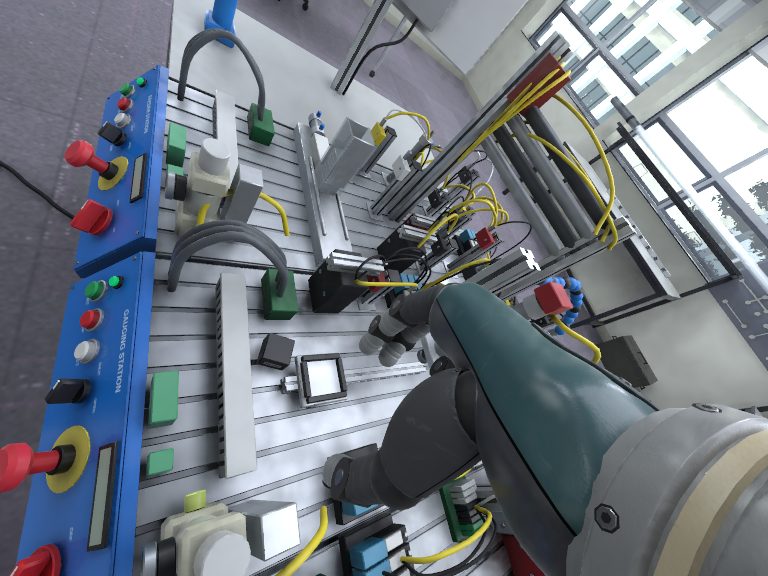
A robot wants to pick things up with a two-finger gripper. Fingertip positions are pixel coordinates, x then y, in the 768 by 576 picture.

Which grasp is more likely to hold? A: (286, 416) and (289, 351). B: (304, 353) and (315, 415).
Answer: B

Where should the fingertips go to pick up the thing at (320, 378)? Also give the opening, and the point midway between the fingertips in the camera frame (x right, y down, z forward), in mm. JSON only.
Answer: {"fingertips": [[312, 352], [320, 414]], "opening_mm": 89, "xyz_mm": [-99, 139, 446]}

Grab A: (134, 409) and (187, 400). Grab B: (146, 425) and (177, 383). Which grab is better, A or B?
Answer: A

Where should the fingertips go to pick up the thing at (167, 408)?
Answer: [[136, 405], [186, 398]]

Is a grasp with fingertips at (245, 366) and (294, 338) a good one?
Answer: No

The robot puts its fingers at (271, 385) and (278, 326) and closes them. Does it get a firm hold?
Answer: Yes

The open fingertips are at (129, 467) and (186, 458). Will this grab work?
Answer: Yes

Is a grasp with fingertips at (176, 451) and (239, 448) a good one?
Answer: No

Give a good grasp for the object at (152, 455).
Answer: [[132, 468], [183, 458]]

